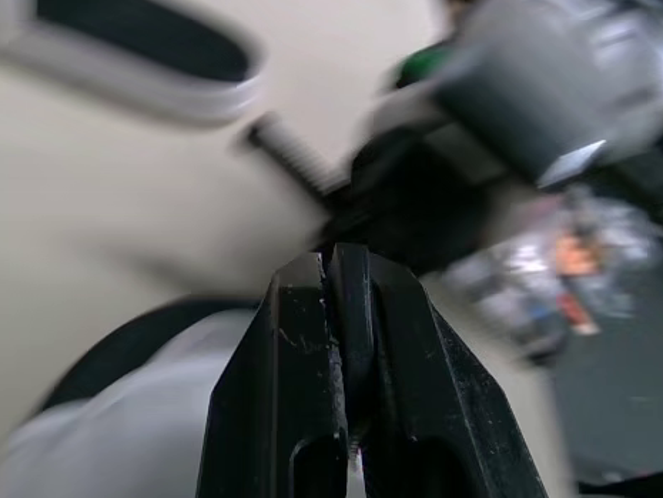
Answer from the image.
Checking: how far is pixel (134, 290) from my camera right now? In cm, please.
approx. 21.0 cm
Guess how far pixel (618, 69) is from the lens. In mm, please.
approx. 137 mm
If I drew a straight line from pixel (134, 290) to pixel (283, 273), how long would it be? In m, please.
approx. 0.146 m
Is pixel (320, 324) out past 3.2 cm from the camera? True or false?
true
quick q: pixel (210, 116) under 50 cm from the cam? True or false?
true
